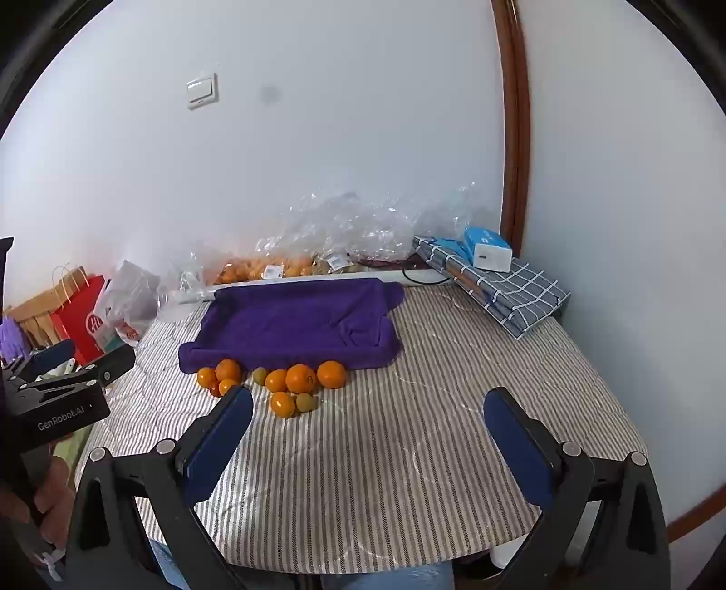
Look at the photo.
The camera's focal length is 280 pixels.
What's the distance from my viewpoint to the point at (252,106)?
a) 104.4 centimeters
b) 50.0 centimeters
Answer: b) 50.0 centimeters
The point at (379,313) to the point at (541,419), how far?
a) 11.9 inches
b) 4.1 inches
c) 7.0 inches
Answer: a) 11.9 inches
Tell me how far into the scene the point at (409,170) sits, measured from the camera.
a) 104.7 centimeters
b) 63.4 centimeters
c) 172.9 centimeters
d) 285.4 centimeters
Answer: b) 63.4 centimeters
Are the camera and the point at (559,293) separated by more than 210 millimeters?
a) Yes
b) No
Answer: a) Yes
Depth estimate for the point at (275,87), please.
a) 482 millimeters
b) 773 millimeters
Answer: a) 482 millimeters
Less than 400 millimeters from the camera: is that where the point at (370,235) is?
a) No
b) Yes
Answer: a) No
